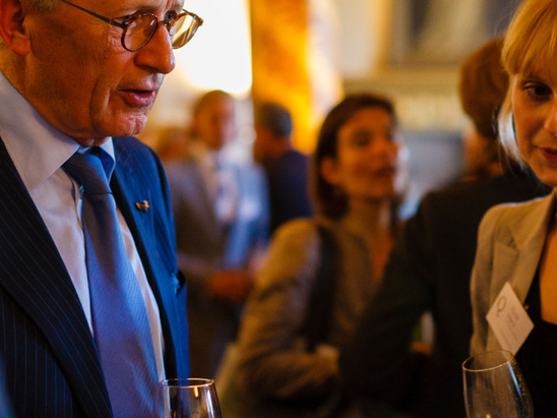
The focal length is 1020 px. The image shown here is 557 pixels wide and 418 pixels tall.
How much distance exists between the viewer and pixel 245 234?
6.09m

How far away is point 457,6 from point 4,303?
1038 cm

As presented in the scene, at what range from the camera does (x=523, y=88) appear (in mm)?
2088

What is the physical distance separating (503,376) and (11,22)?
113 cm

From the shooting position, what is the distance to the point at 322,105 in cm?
840

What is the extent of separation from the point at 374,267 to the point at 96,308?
1.85 meters

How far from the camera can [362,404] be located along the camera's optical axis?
331cm

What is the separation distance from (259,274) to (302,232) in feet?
0.71

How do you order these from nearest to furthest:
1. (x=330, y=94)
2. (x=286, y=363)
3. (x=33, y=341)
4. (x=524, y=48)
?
(x=33, y=341)
(x=524, y=48)
(x=286, y=363)
(x=330, y=94)

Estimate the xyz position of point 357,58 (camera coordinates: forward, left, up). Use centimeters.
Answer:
(1158, -90, 172)

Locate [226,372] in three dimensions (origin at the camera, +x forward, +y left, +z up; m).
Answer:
(3.86, 0.20, -0.61)

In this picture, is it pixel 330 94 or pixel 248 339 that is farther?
pixel 330 94

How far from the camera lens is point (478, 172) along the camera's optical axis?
10.8 feet

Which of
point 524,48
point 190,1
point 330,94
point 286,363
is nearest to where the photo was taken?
point 524,48

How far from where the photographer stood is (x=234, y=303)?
5342 millimetres

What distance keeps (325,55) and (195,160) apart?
9.10ft

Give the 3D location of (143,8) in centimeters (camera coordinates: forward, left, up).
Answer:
(195, 26, 38)

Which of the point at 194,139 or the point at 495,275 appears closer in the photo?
the point at 495,275

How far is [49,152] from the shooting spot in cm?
189

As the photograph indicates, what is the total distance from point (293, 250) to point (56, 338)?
5.92 ft

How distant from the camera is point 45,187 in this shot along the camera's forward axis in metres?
1.89

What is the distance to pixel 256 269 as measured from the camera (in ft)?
19.5

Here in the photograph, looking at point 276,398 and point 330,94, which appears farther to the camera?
point 330,94
